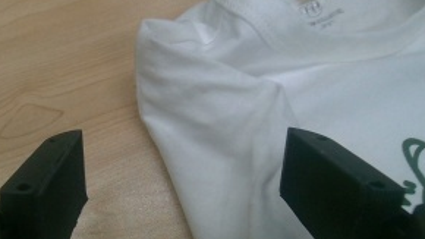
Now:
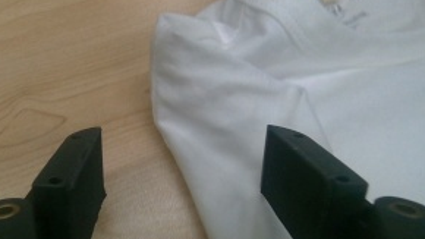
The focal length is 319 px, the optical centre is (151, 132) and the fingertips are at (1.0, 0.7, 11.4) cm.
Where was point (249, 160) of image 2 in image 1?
[229, 151]
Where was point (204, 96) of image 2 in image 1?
[181, 95]
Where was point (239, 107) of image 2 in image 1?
[214, 104]
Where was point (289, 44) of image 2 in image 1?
[263, 46]
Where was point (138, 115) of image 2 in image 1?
[127, 108]
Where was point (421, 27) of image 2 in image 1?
[393, 24]
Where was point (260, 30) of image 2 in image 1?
[235, 33]
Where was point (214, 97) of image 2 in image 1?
[190, 95]
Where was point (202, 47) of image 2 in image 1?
[177, 52]
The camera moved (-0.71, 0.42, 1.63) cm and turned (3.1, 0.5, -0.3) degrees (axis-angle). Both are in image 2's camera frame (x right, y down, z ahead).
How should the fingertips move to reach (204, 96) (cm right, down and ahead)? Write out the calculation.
In image 1: (181, 95)
Lens distortion: small
With the camera's turn undone = (181, 95) rotated by (-3.1, -0.5, 0.3) degrees = (178, 113)
Disparity in x = 178 - 204 = -26 px
Pixels from centre = 178 - 151 = 27 px
Depth = (focal length * move right - pixels from centre * move ahead) / disparity = (319 * (-0.71) - 27 * 1.63) / (-26) = (-226.49 - 44.01) / (-26) = -270.5 / (-26) = 10.4 cm
Right of the camera = (x - centre x) * depth / focal length = (204 - 151) * 10.4 / 319 = 1.7 cm
Down from the camera = (y - centre y) * depth / focal length = (96 - 132) * 10.4 / 319 = -1.2 cm
Offset = (right, down, depth) - fingertips = (1.7, -1.2, 10.4) - (1.0, 0.7, 11.4) = (0.7, -1.9, -1.0) cm
Between the fingers? no
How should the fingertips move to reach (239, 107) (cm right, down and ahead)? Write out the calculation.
In image 1: (214, 104)
Lens distortion: small
With the camera's turn undone = (214, 104) rotated by (-3.1, -0.5, 0.3) degrees = (211, 122)
Disparity in x = 211 - 239 = -28 px
Pixels from centre = 211 - 151 = 60 px
Depth = (focal length * move right - pixels from centre * move ahead) / disparity = (319 * (-0.71) - 60 * 1.63) / (-28) = (-226.49 - 97.8) / (-28) = -324.29 / (-28) = 11.6 cm
Right of the camera = (x - centre x) * depth / focal length = (239 - 151) * 11.6 / 319 = 3.2 cm
Down from the camera = (y - centre y) * depth / focal length = (107 - 132) * 11.6 / 319 = -0.9 cm
Offset = (right, down, depth) - fingertips = (3.2, -0.9, 11.6) - (1.0, 0.7, 11.4) = (2.2, -1.6, 0.2) cm
Between the fingers? maybe
